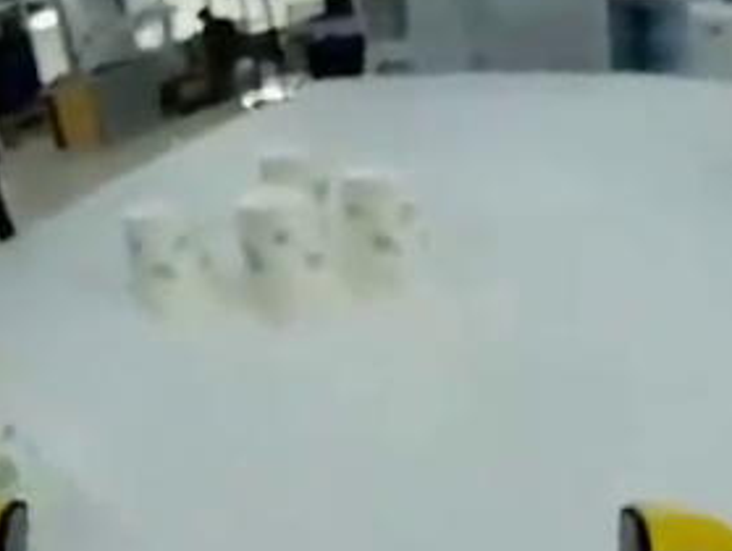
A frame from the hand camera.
What's the range from the camera to point x=145, y=177 in cm?
Answer: 79.1
what depth is point x=589, y=132 at
In cm, please.
Answer: 65.7
What's the depth to point x=213, y=38 in cm?
Answer: 497.4
i need the depth for point x=610, y=405
In cm, please.
Answer: 26.5
Measure how far point x=604, y=418 and point x=74, y=397 are from each other. In cm, please.
Answer: 32.6
Taking point x=604, y=418 as the reference, how far behind it is point x=74, y=397 in depth in cm?
Answer: 7.7
How far is point x=557, y=470 from where the picture was taken in cm?
Answer: 23.6
